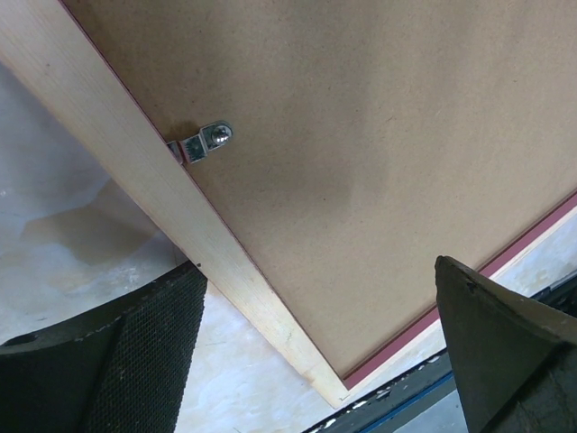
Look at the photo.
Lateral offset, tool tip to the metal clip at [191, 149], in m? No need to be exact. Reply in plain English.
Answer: That's 0.04 m left.
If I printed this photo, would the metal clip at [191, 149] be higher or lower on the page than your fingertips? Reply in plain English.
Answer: In the photo, the metal clip at [191, 149] appears higher than the fingertips.
